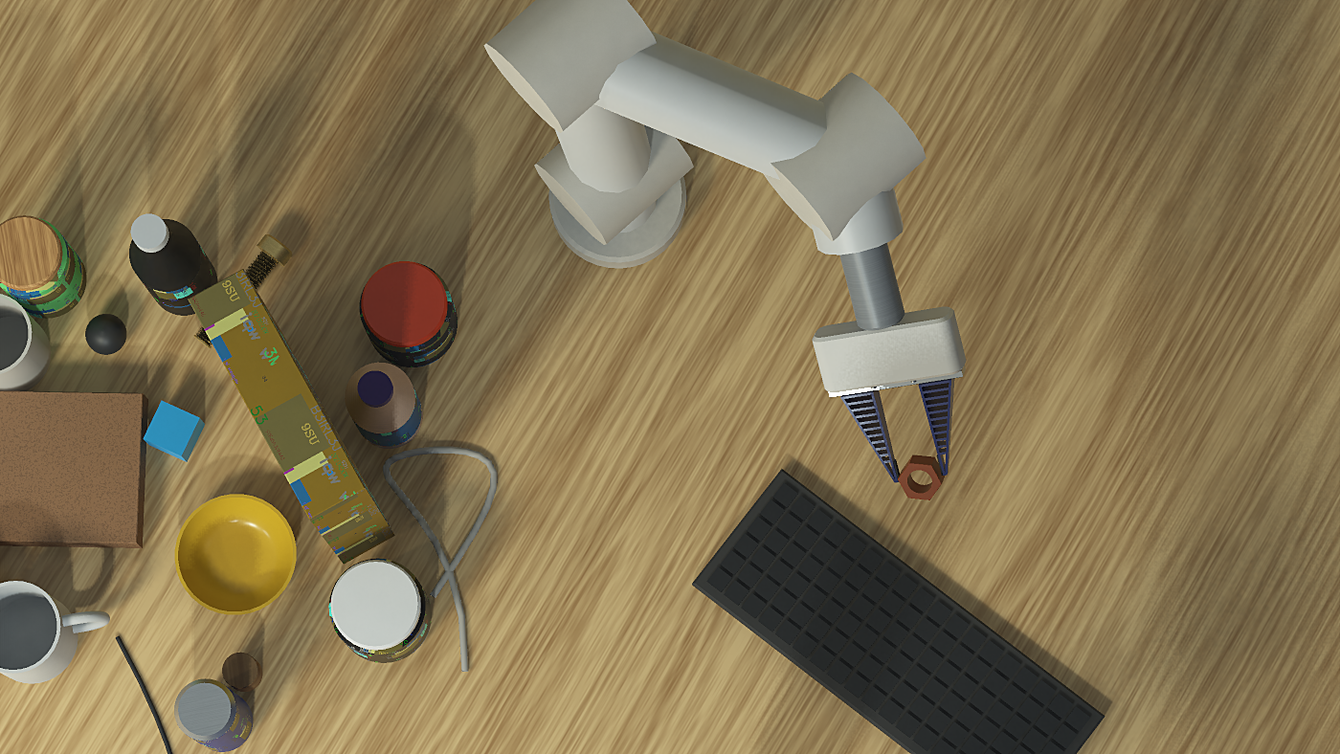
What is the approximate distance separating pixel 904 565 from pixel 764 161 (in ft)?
1.661

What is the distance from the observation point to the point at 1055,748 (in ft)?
11.722

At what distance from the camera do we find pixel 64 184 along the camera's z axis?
3686 mm

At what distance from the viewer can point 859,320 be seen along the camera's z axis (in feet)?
10.912

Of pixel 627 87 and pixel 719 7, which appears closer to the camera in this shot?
pixel 627 87

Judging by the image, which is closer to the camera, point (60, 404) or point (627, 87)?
point (627, 87)

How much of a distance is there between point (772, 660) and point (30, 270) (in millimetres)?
733

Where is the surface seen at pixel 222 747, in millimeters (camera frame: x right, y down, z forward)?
(-389, 322, 3552)

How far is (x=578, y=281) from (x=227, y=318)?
1.382ft

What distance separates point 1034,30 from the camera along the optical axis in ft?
12.132

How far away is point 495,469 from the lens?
363.3 cm

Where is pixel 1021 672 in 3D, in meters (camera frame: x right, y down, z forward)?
(0.309, 0.259, 3.584)

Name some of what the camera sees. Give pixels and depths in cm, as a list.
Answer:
- bowl [235, 554]: 362.4 cm
- block [174, 431]: 360.9 cm

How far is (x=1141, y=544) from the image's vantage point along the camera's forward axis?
361.9 cm

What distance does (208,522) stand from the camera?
11.877 feet

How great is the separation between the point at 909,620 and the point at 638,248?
408 millimetres

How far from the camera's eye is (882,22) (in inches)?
145.70
